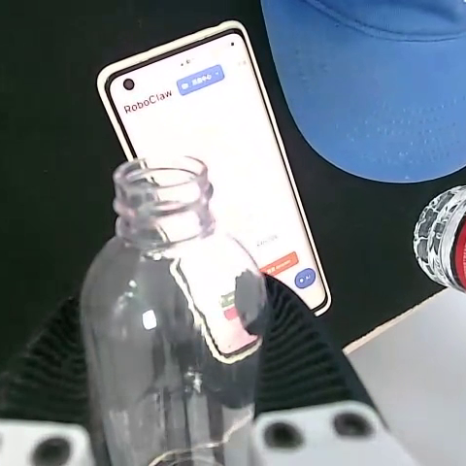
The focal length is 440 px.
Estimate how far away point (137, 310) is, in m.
0.108
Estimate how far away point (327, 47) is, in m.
0.211
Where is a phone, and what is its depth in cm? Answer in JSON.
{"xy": [211, 127], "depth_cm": 21.3}
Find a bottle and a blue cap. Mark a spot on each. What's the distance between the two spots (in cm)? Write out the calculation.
Bottle: at (163, 281), depth ≈ 10.8 cm
Blue cap: at (385, 78), depth ≈ 21.9 cm
Offset in the image plane ≈ 13.2 cm
Depth offset = 21.9 - 10.8 = 11.1 cm
Total distance = √(offset in the image plane² + depth offset²) = √(13.2² + 11.1²) = 17.2 cm
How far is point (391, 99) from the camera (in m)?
0.224
